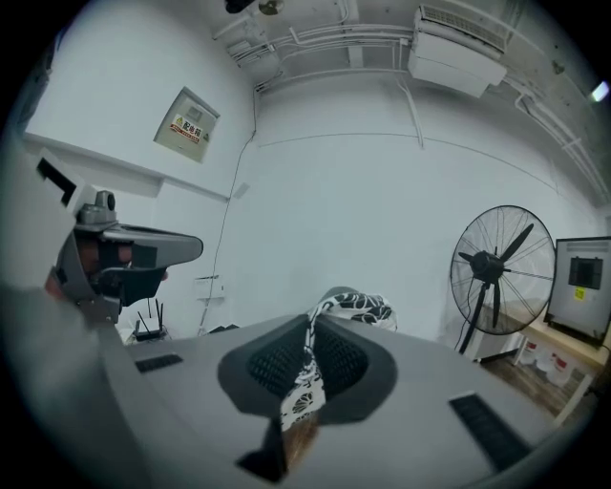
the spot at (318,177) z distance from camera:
120 cm
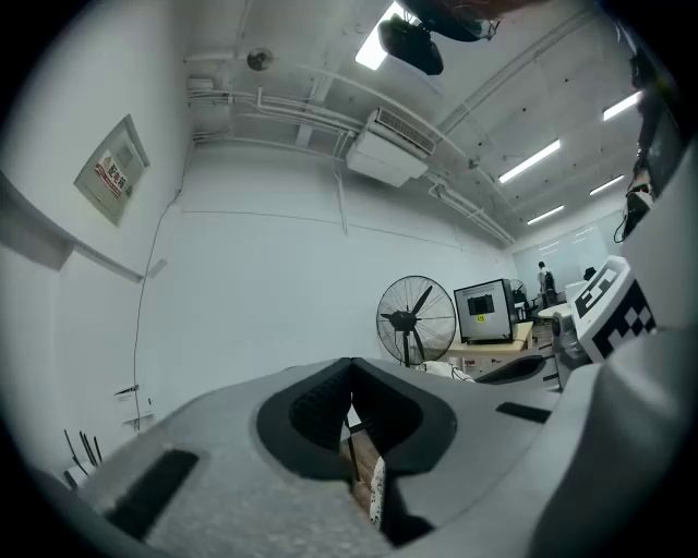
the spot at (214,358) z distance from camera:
95 cm
